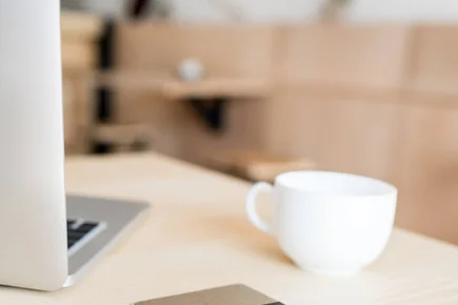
Sanity check: how long is the white ceramic cup at (327, 219) really? Tell me briefly.
4.0 inches end to end.
From this vantage point, how far off is the white ceramic cup at (327, 219)? Answer in a sentence.
It's roughly 26.4 inches from the lens.
